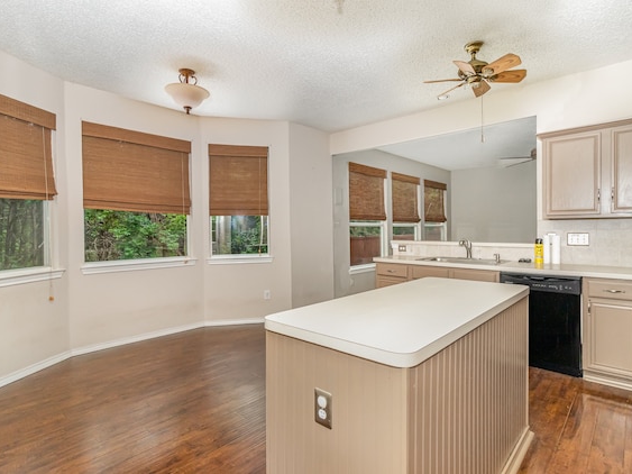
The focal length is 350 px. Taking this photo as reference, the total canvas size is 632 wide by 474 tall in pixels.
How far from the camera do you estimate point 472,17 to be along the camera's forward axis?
94.4 inches

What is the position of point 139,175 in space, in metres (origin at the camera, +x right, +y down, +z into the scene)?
(-2.01, -0.70, 3.94)

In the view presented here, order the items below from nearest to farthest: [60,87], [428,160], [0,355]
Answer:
[0,355], [60,87], [428,160]

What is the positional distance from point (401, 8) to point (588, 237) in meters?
2.67

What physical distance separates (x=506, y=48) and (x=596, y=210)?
5.10 feet

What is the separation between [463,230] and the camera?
4891mm

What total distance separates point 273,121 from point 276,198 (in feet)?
3.36

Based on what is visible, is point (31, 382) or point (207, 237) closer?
point (31, 382)

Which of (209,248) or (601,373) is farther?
(209,248)

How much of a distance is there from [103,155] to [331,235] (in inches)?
120

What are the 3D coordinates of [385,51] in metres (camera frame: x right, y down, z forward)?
(0.57, -1.52, 2.85)

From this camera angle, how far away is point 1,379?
9.11ft

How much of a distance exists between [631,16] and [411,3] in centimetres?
152

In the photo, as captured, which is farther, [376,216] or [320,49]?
[376,216]

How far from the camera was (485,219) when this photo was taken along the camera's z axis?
4.62 metres

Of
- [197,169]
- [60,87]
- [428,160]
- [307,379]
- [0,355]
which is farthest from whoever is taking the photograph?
[428,160]

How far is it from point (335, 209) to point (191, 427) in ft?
12.0

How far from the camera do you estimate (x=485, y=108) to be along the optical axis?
150 inches

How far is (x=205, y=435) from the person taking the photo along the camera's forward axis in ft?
6.88

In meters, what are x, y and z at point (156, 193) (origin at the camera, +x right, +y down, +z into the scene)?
(-1.88, -0.51, 4.08)

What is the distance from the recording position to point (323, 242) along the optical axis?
5.15 metres

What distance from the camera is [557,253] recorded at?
11.0 feet

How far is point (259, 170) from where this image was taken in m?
4.67
